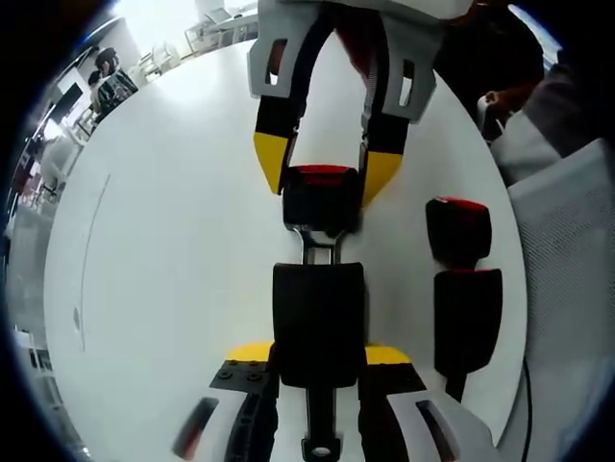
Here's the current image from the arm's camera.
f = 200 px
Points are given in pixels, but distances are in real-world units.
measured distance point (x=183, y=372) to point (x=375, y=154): 22 cm
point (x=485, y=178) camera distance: 16 cm
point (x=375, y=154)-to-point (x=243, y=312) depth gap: 3 cm
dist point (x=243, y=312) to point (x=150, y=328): 11 cm
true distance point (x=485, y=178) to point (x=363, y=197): 17 cm
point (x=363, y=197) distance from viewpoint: 13 cm
